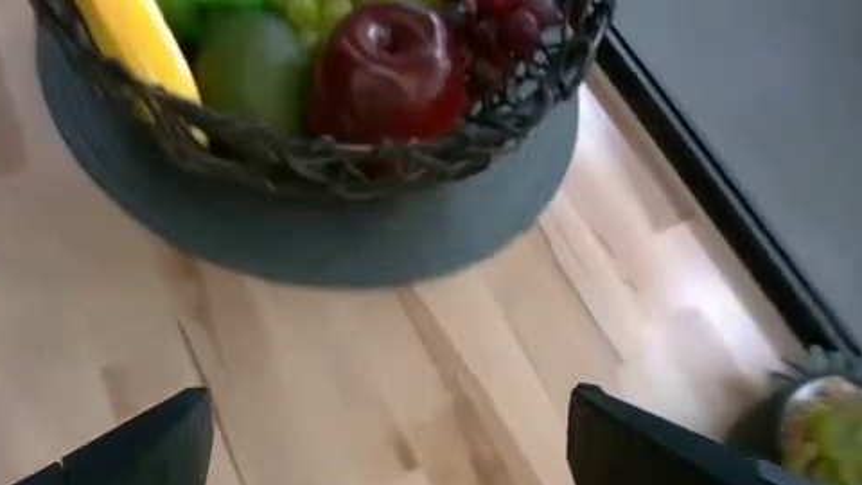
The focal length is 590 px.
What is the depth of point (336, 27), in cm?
28.0
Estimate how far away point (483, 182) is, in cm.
38.6
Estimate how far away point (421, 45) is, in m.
0.278
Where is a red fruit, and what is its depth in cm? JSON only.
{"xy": [388, 88], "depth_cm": 27.3}
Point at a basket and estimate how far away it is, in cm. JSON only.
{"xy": [288, 164], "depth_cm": 25.3}
